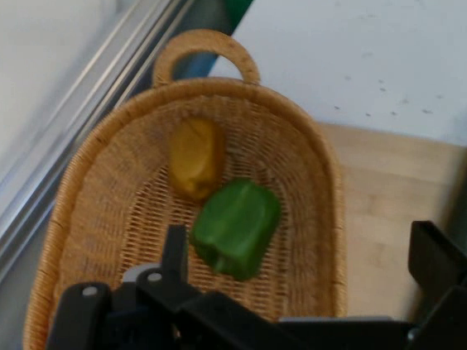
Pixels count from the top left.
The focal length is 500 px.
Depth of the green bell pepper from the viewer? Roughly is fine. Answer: 0.43 m
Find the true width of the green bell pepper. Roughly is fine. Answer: 0.07 m
